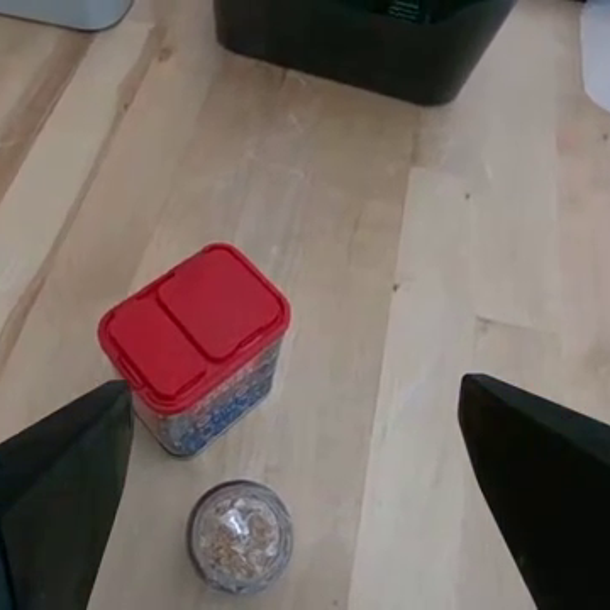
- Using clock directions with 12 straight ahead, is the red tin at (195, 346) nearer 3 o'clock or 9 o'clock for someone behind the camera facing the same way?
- 9 o'clock.
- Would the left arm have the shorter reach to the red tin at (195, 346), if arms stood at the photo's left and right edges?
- Yes.
